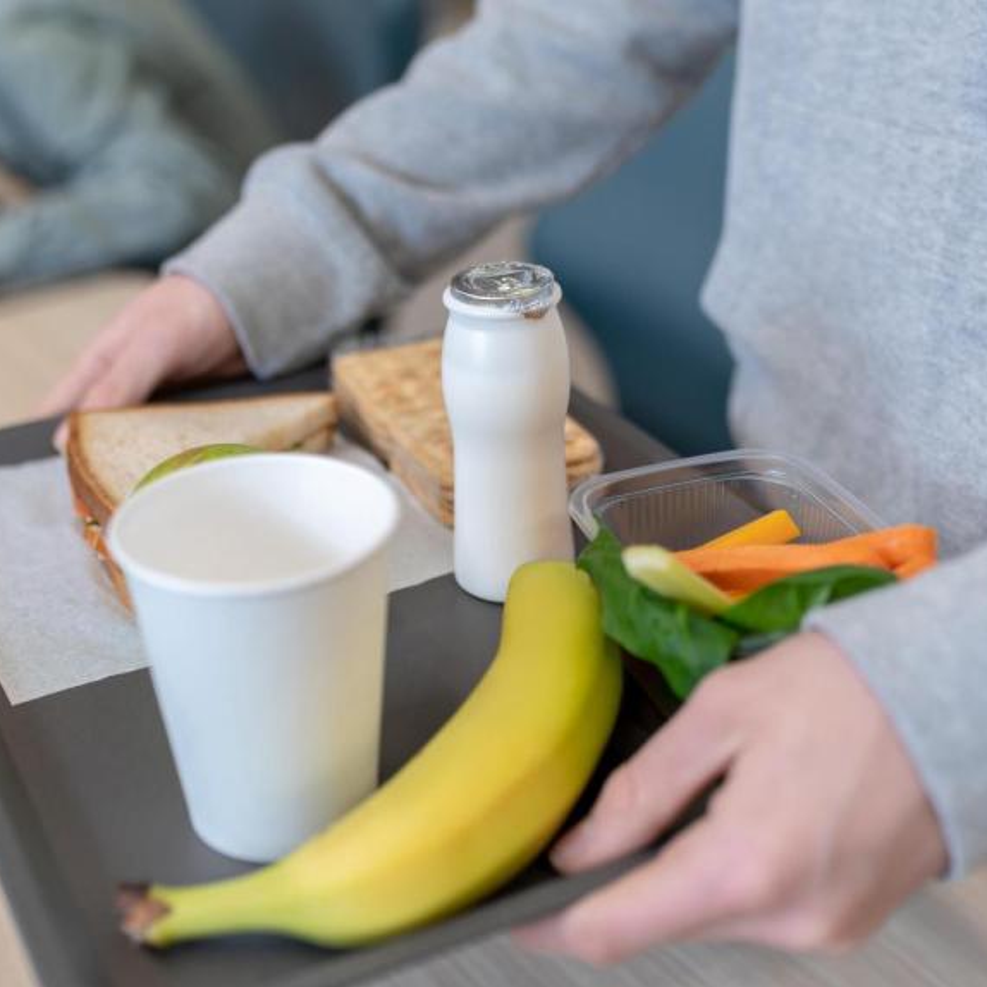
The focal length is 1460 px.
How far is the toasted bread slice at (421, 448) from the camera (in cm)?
89.6
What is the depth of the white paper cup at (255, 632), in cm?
56.4
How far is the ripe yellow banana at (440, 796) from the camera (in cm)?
54.4
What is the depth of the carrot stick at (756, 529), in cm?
71.5
